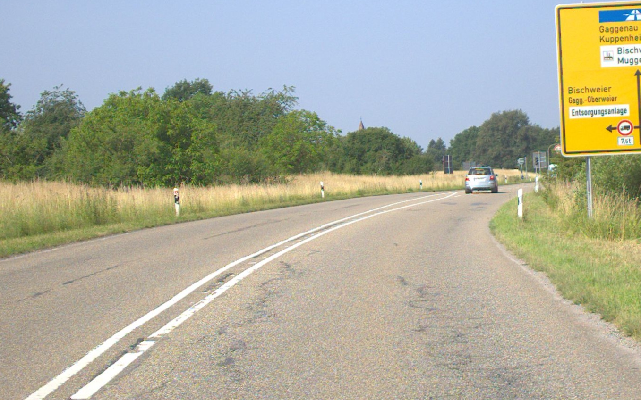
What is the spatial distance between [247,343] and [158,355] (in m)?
1.09

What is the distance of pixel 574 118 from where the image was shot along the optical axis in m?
36.5

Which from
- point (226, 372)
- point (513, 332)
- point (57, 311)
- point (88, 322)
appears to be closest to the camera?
point (226, 372)

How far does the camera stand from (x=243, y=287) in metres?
19.6

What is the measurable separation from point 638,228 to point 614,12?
204 inches

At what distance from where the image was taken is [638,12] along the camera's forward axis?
3618 cm

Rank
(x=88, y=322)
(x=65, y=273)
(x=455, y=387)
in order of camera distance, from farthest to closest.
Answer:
(x=65, y=273) > (x=88, y=322) > (x=455, y=387)

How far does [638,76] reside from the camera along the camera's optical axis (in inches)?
1425

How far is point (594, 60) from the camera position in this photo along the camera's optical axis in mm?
36308

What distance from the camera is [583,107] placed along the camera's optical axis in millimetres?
36364

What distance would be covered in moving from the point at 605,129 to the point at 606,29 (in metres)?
2.25

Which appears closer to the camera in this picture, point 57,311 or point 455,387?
point 455,387

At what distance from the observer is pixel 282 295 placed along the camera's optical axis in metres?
18.7

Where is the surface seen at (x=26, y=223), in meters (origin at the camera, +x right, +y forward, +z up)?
(-6.44, 35.69, -0.51)

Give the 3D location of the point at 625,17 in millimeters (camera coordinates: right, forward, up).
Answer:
(6866, 36229, 4079)

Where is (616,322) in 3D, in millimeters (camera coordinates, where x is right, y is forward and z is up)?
(2694, 14687, -1109)

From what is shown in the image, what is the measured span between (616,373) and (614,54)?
25.6 metres

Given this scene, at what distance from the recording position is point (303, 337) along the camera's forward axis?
558 inches

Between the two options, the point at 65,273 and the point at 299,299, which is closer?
the point at 299,299

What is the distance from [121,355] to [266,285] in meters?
7.60

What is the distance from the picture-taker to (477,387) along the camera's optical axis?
1092 centimetres

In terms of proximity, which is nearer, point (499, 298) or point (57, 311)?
point (57, 311)

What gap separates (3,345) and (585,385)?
5.29 metres
